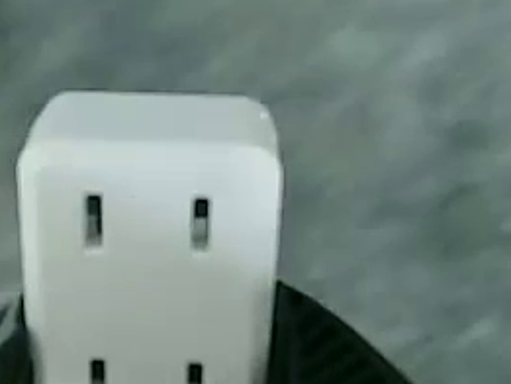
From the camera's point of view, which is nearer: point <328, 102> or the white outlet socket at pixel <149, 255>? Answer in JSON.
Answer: {"answer": "white outlet socket at pixel <149, 255>"}
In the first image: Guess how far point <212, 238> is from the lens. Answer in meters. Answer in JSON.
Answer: {"answer_m": 0.109}
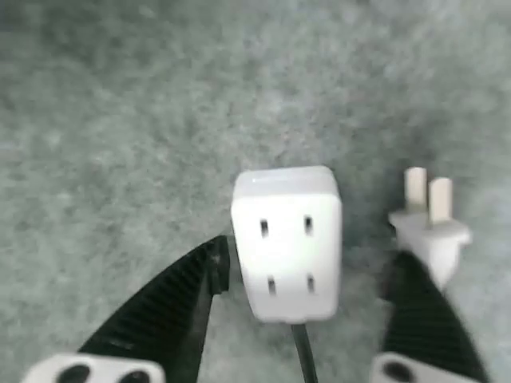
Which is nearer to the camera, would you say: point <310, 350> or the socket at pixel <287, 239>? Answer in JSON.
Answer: {"answer": "socket at pixel <287, 239>"}
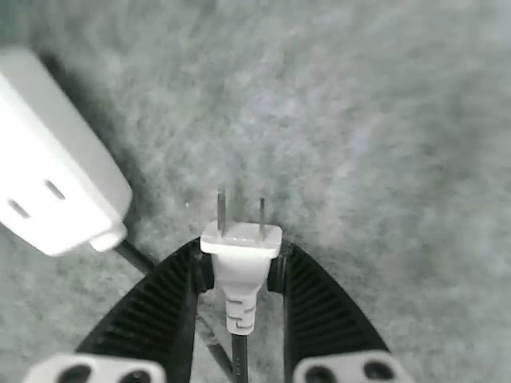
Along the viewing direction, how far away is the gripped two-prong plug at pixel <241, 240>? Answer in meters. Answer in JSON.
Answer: {"answer_m": 0.113}
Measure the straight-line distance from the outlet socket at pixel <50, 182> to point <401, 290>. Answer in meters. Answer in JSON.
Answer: {"answer_m": 0.128}
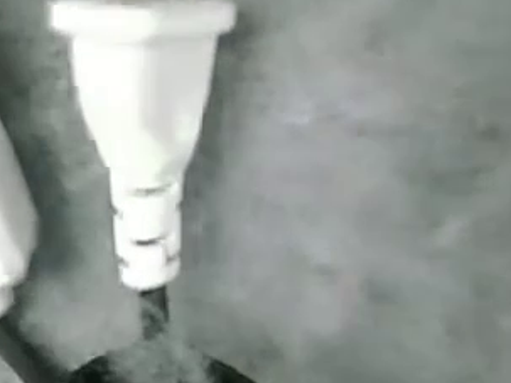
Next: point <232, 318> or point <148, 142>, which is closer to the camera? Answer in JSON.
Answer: {"answer": "point <148, 142>"}
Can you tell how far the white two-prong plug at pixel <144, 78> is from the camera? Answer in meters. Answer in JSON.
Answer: {"answer_m": 0.094}
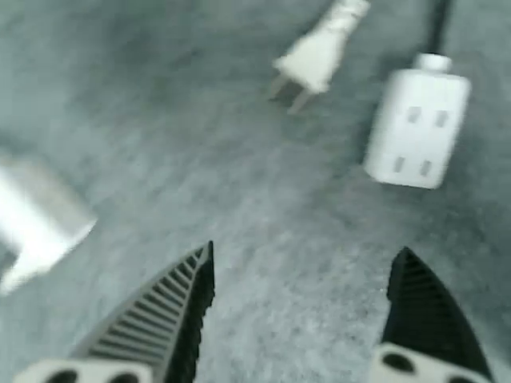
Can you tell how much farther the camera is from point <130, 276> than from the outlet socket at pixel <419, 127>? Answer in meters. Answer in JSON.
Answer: {"answer_m": 0.048}
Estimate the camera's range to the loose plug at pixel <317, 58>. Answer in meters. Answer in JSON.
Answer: {"answer_m": 0.146}
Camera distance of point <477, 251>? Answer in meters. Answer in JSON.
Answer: {"answer_m": 0.202}
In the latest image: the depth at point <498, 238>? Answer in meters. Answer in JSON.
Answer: {"answer_m": 0.199}
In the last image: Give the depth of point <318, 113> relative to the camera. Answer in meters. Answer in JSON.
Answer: {"answer_m": 0.159}
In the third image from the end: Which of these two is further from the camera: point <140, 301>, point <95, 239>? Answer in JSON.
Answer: {"answer": "point <95, 239>"}
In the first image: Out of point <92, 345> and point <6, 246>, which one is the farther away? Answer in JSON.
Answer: {"answer": "point <6, 246>"}
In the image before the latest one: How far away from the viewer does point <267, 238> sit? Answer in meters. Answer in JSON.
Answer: {"answer_m": 0.130}
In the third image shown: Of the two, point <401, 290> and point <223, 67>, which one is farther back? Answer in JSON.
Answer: {"answer": "point <401, 290>"}
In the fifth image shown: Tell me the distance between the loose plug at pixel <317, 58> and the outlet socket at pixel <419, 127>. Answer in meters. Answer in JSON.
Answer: {"answer_m": 0.049}
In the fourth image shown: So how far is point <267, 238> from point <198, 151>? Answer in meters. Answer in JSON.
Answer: {"answer_m": 0.020}
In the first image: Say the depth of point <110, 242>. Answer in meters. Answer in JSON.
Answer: {"answer_m": 0.108}
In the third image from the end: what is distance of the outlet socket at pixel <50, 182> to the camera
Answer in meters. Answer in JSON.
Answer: {"answer_m": 0.098}
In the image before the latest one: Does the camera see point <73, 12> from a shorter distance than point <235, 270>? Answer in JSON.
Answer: {"answer": true}
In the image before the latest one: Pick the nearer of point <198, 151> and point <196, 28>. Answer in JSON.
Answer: {"answer": "point <196, 28>"}
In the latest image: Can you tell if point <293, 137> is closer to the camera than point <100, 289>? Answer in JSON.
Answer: {"answer": true}
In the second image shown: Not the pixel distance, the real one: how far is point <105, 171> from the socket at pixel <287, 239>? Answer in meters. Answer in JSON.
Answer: {"answer_m": 0.064}
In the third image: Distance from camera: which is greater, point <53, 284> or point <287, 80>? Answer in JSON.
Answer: {"answer": "point <53, 284>"}
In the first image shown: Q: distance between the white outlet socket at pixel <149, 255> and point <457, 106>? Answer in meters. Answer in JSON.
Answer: {"answer_m": 0.063}
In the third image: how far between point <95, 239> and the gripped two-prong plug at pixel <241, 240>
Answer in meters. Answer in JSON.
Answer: {"answer_m": 0.046}
